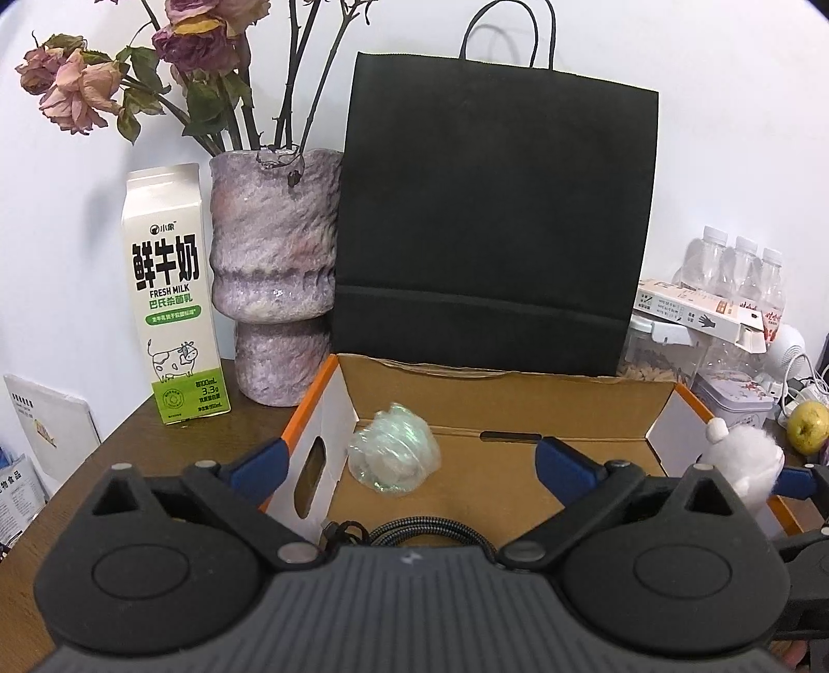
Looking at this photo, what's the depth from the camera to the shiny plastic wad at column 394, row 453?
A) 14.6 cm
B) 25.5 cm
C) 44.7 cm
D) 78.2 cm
B
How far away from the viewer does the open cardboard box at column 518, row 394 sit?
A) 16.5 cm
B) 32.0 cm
B
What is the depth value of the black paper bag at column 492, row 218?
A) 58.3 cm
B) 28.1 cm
B
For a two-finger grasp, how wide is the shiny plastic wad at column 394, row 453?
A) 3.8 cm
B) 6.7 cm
B
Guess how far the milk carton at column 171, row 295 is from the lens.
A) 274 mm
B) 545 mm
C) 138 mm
A
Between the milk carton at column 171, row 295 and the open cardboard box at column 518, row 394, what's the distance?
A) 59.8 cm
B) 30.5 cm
B
